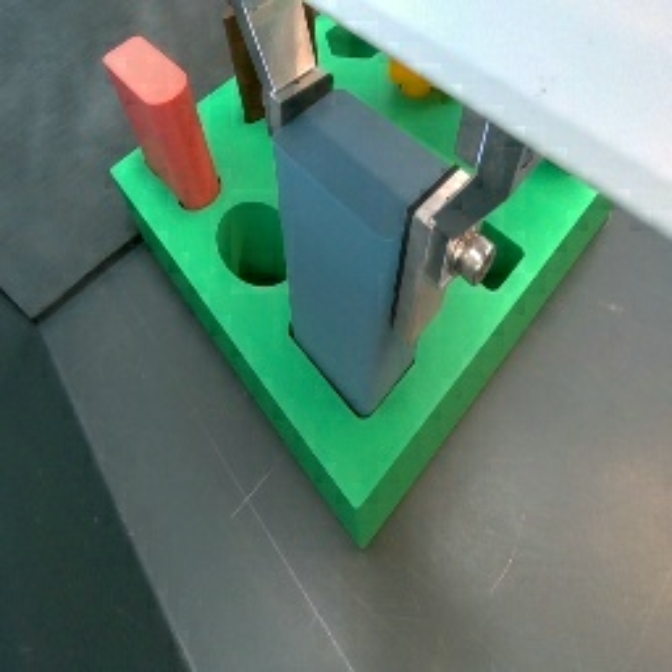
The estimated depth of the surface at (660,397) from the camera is 209 mm.
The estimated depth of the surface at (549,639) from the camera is 169 mm.
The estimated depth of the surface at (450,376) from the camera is 171 mm.
